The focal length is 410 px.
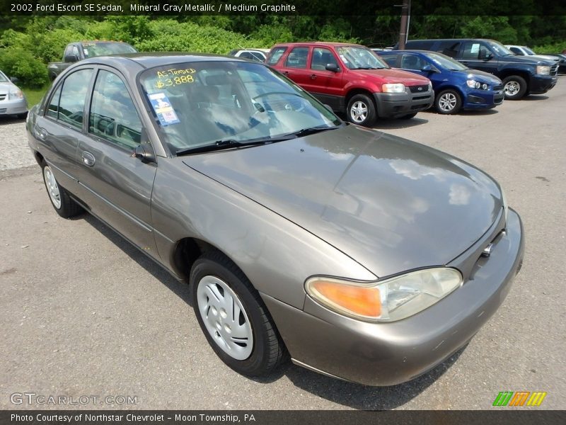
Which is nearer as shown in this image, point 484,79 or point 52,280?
point 52,280

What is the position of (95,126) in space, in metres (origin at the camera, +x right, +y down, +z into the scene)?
(-1.43, -0.65, 3.10)

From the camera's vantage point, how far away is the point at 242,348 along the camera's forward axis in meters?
2.18

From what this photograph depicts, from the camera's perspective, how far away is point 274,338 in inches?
78.0

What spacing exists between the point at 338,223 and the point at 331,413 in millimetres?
952

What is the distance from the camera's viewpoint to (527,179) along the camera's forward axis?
5.32 m

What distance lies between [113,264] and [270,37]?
27834 mm

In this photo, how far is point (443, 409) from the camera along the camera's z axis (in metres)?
2.02

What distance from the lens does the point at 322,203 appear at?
203 centimetres

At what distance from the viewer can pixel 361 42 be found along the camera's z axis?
32281mm

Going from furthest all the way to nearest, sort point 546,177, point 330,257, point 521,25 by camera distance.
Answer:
point 521,25
point 546,177
point 330,257

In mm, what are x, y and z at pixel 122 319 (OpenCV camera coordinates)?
(-1071, 711, 2725)

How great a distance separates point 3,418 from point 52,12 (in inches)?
1295

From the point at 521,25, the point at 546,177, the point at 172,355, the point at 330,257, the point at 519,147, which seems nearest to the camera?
the point at 330,257

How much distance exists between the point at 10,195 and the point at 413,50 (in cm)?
1043

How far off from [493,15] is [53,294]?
117ft

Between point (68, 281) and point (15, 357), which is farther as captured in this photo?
point (68, 281)

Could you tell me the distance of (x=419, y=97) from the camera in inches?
344

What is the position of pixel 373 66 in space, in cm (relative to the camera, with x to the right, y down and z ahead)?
(209, -335, 936)

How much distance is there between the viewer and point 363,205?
2057 millimetres

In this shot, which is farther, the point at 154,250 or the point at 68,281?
the point at 68,281

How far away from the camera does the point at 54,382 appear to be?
2221mm

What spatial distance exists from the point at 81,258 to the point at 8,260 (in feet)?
2.04
